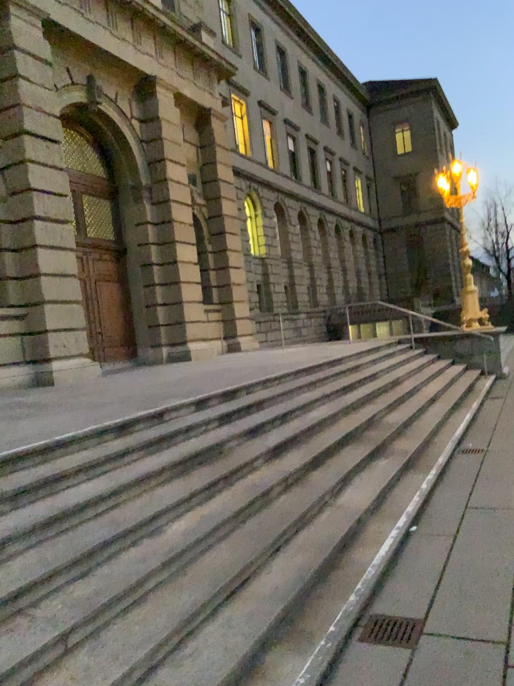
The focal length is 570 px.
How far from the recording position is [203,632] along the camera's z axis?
2.77m

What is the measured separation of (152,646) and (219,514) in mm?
1272

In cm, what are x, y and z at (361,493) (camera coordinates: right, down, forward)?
(88, 132, 477)

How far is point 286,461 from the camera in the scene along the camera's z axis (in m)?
4.83

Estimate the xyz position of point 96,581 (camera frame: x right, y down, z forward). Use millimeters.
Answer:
(-825, 1271, 2949)

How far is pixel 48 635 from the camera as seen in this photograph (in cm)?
252

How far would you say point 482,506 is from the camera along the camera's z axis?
15.9ft

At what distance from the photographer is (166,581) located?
3119mm

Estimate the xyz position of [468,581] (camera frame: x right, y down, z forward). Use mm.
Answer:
(1355, 1565, 3631)

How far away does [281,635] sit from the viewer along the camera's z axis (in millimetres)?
2973

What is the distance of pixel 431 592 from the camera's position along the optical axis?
3521 mm

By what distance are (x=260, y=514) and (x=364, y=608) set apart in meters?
0.96

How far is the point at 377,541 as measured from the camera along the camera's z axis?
13.9 feet

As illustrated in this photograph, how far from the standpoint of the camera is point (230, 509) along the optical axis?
12.8ft
